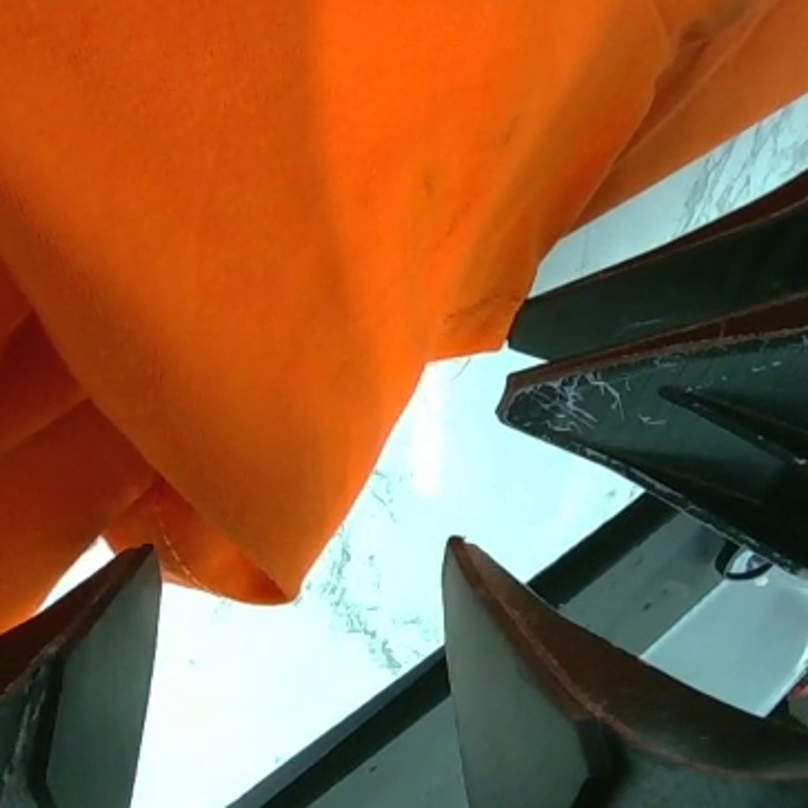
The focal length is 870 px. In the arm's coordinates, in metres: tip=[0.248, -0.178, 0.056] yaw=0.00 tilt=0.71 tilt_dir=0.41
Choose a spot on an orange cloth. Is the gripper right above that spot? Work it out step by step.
Orange cloth: pixel (14, 236)
Spot straight below the gripper: (295, 558)
Gap right in the image ≈ -0.034 m
Gap up in the image ≈ 0.064 m
Image right, in the arm's axes = (cos(yaw), sin(yaw)) = (cos(0.00), sin(0.00)) = (1.000, 0.000)
Image up, in the arm's axes = (-sin(yaw), cos(yaw)) = (0.000, 1.000)
Move = gap right * image right + gap up * image up = -0.034 * (1.000, 0.000) + 0.064 * (0.000, 1.000) = (-0.034, 0.064) m
Goal = tip + move = (0.248, -0.178) + (-0.034, 0.064) = (0.214, -0.114) m
Length of the move = sqrt((-0.034)^2 + 0.064^2) = 0.072 m
Lined up (within 0.02 m)? 0.072 >= 0.02, so no
